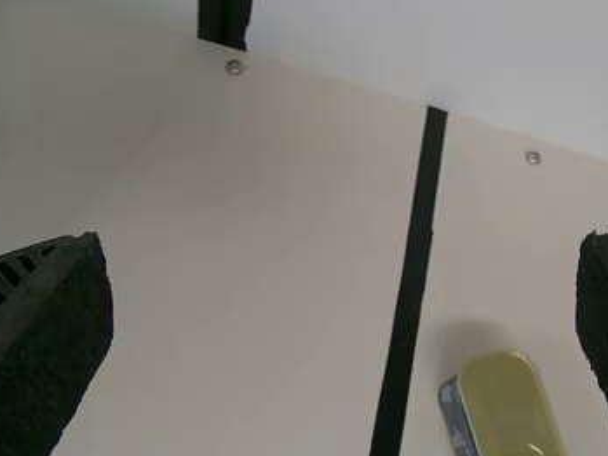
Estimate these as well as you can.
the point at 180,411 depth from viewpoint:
0.433 metres
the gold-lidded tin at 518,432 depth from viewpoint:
0.410 metres
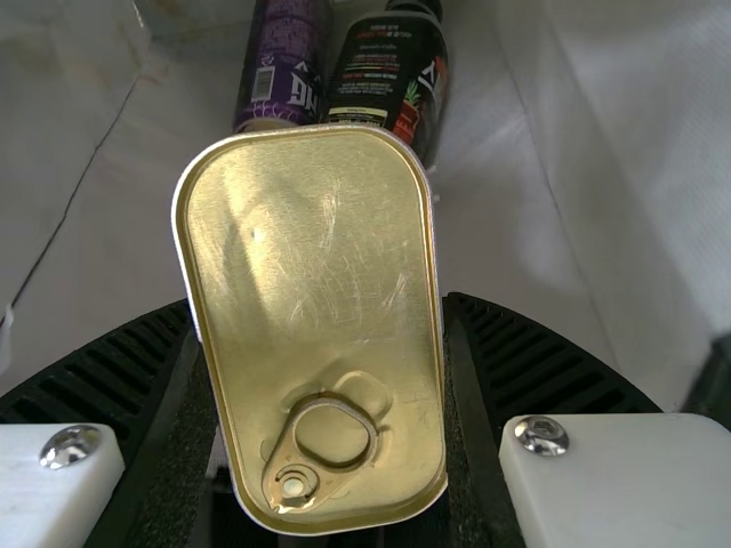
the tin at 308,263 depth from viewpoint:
0.100 metres
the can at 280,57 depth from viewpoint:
0.275 metres
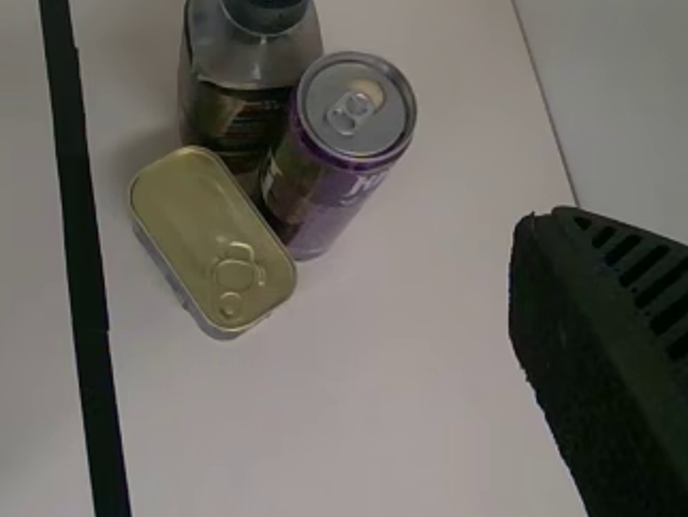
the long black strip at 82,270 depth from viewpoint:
0.465 metres
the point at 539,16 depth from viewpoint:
0.567 metres
